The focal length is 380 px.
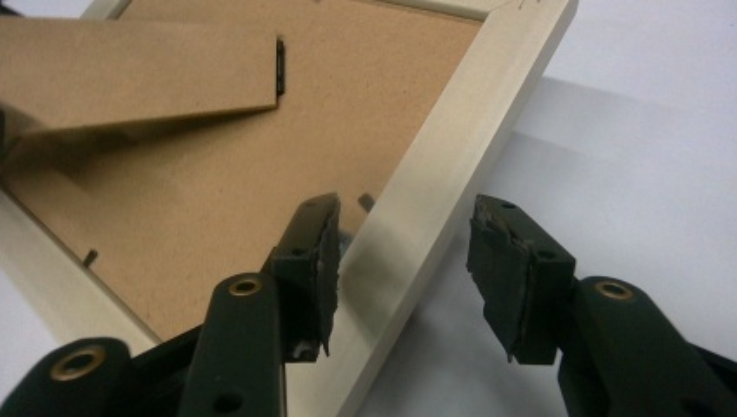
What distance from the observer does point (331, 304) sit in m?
0.083

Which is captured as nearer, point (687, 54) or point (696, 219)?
point (696, 219)

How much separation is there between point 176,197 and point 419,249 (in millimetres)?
106

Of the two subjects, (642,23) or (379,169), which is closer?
(379,169)

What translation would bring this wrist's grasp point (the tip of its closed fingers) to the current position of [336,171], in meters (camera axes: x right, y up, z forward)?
(-0.019, 0.019, 0.012)

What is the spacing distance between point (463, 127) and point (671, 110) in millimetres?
131

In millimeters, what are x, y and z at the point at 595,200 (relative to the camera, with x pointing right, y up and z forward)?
(91, 3, 150)

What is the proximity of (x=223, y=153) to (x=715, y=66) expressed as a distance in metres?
0.229

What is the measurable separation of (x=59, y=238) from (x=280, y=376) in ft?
0.524

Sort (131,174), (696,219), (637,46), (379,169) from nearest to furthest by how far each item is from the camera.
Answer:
(379,169)
(696,219)
(131,174)
(637,46)

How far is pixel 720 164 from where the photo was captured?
0.490ft

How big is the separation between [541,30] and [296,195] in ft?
0.313

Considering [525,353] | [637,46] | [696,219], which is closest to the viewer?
[525,353]

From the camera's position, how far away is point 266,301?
0.214ft

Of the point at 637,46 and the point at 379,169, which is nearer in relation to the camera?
the point at 379,169

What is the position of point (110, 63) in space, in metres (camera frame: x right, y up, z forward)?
(-0.099, 0.056, 0.144)

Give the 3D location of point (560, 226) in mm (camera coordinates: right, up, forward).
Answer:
(75, -7, 146)

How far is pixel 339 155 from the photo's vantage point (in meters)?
0.127

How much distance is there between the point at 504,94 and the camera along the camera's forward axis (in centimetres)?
11.6

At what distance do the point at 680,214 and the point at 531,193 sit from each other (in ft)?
0.173

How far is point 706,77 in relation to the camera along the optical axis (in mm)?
175

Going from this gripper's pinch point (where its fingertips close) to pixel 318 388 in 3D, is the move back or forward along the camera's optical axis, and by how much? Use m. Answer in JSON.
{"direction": "back", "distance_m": 0.024}

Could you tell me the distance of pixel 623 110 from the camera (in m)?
0.173

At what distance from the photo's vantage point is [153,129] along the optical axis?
0.551ft

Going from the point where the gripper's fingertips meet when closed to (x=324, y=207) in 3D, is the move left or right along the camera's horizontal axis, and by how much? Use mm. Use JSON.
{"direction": "left", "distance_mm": 20}

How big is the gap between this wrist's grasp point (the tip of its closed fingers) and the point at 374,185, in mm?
15

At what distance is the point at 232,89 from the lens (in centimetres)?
14.9
